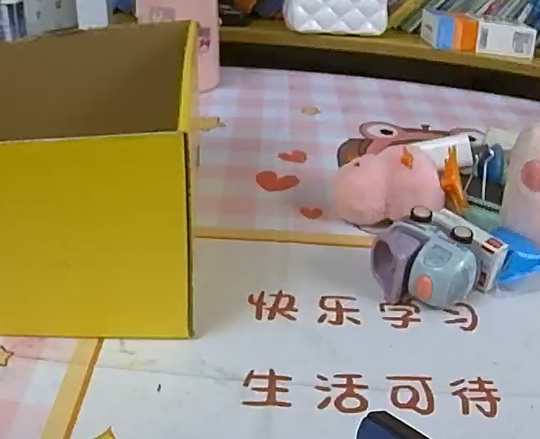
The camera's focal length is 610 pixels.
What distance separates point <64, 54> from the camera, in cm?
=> 43.0cm
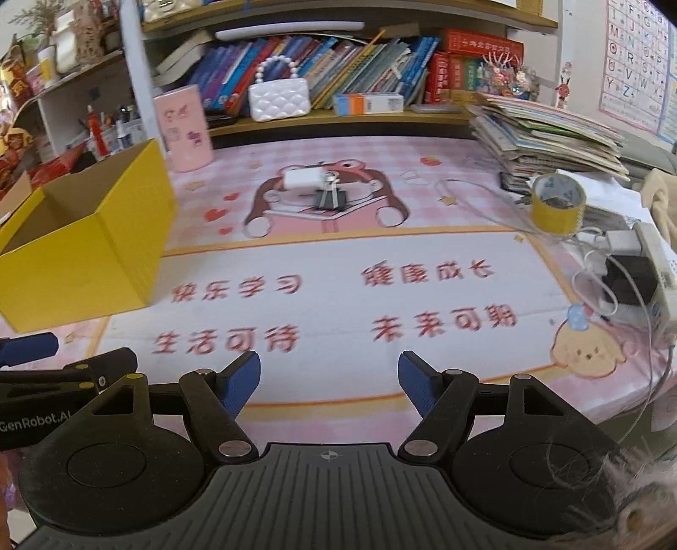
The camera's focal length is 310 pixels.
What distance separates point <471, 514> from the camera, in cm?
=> 3.7cm
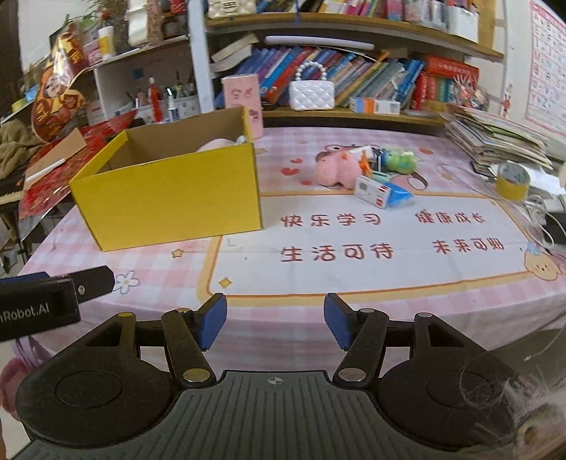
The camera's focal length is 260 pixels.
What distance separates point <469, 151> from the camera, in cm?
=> 51.8cm
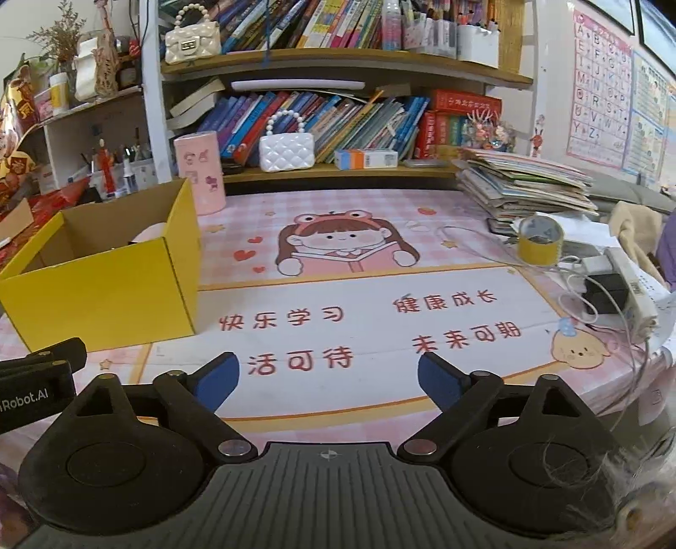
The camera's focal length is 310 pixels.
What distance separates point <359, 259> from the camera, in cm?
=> 43.8cm
